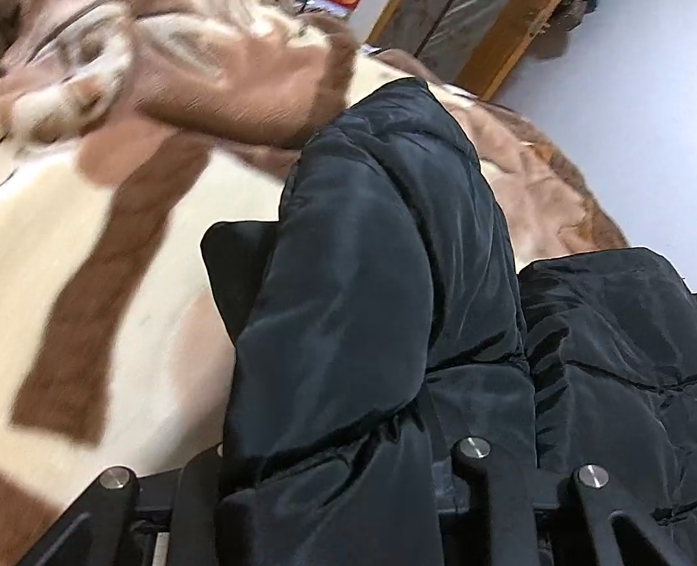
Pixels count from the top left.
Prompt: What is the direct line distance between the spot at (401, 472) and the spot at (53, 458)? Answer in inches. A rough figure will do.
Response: The distance is about 9 in.

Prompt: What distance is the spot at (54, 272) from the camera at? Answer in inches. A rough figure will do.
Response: The camera is 10 in from the spot at (54, 272).

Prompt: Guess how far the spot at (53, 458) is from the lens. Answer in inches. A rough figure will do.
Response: Estimated at 7 in.

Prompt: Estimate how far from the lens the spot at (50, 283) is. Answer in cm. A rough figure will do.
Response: That's 24 cm.

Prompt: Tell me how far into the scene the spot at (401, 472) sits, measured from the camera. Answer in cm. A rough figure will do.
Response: Roughly 7 cm from the viewpoint.

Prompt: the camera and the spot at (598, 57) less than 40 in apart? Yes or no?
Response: No

